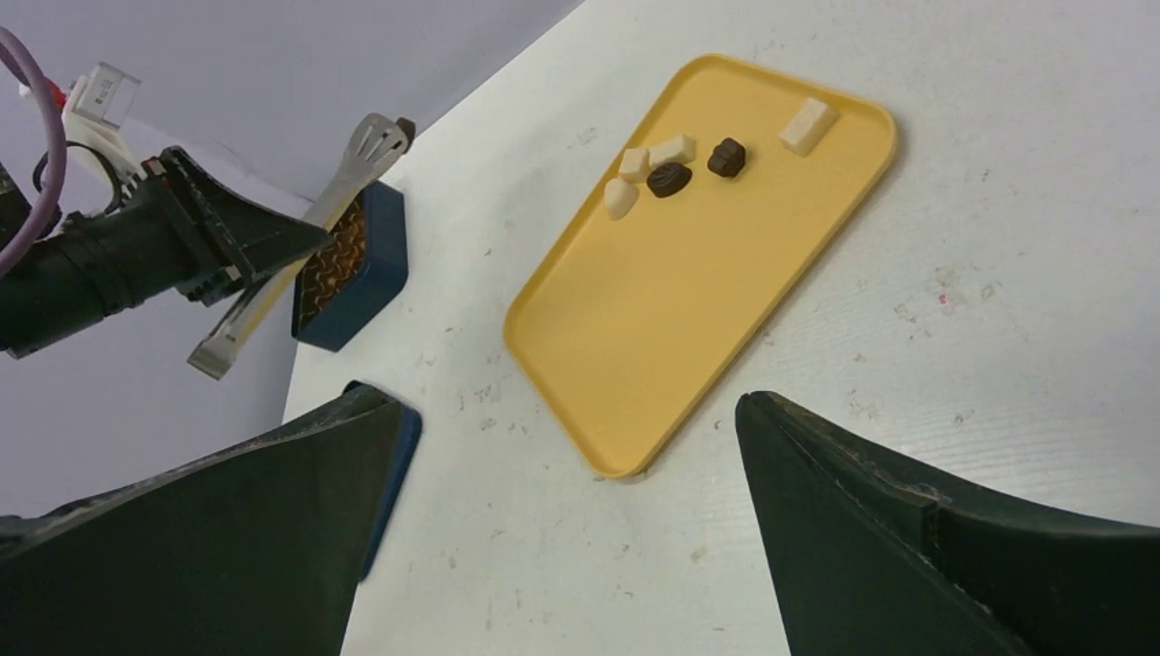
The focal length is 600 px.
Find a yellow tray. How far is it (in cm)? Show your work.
Location: (658, 286)
Endpoints: (551, 409), (811, 83)
Size in pixels = sqrt((811 - 551)^2 + (409 - 83)^2) = 417 px
Actual size ≈ 30.9 cm
Distance from the camera = focal length * actual size / size in pixels = 600 * 30.9 / 417 = 44.5 cm
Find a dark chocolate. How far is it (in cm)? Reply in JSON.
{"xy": [666, 181], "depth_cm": 46.7}
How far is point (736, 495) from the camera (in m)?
0.360
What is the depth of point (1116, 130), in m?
0.289
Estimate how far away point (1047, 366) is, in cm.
27.6
